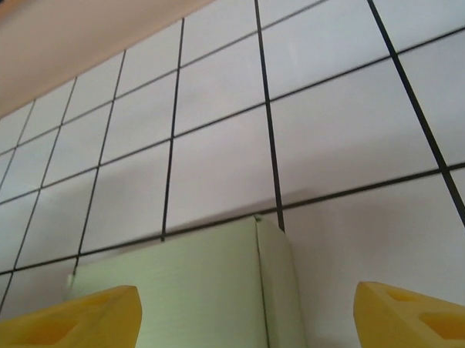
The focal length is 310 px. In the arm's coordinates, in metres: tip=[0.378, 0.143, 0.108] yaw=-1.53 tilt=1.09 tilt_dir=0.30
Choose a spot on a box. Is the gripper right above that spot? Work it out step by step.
Box: pixel (186, 292)
Where the gripper would land: (324, 333)
Offset right in the picture ≈ -0.058 m
Offset up in the picture ≈ 0.019 m
Picture right, in the arm's axes = (cos(yaw), sin(yaw)) = (cos(-1.53), sin(-1.53)) = (0.041, -0.999)
Picture up, in the arm's axes = (-sin(yaw), cos(yaw)) = (0.999, 0.041)
Move = offset right × picture right + offset up × picture up = -0.058 × (0.041, -0.999) + 0.019 × (0.999, 0.041) = (0.017, 0.059) m
Goal = tip + move = (0.378, 0.143) + (0.017, 0.059) = (0.395, 0.202) m
Length of the move = √(0.017² + 0.059²) = 0.061 m
Lined up (within 0.02 m)? 0.061 ≥ 0.02, so no
